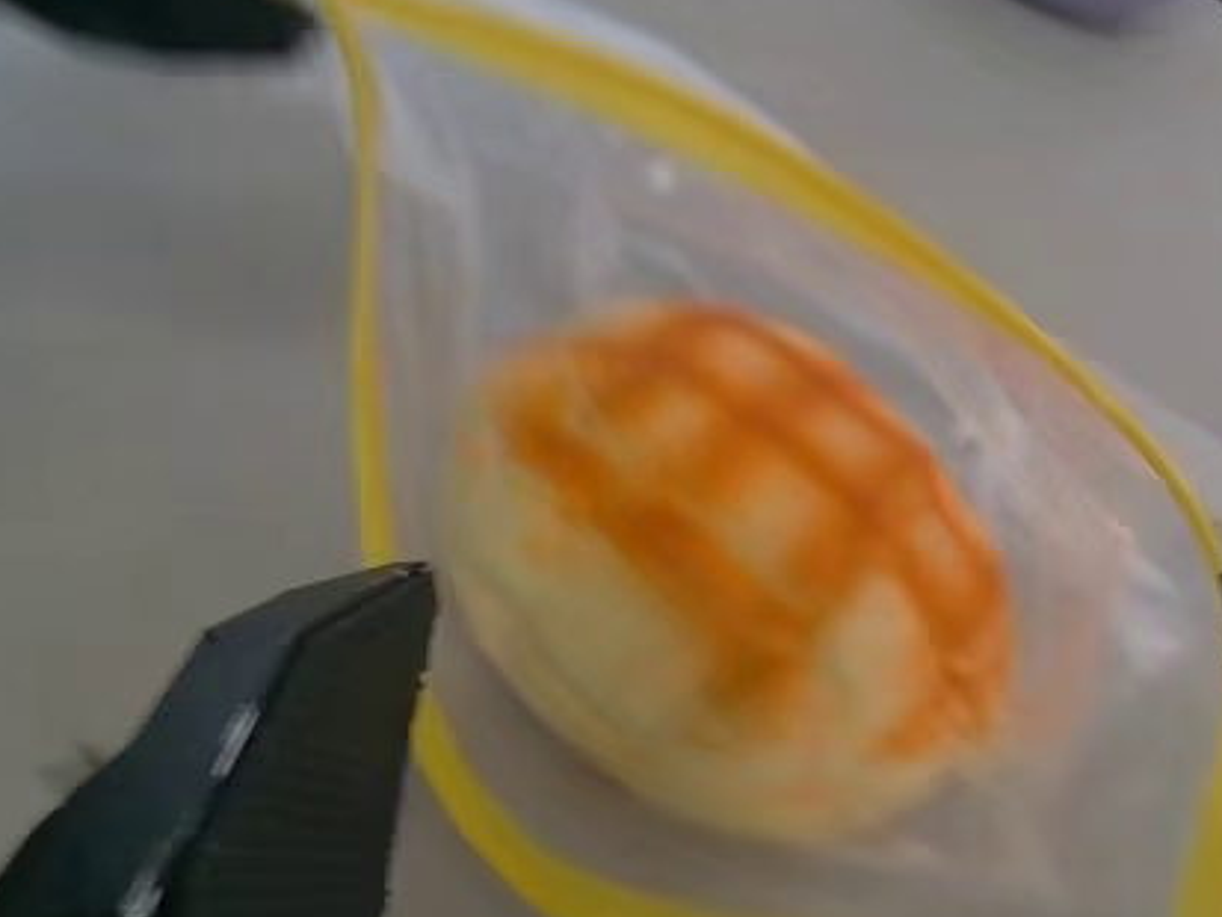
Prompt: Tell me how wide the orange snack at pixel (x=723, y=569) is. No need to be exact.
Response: 0.06 m

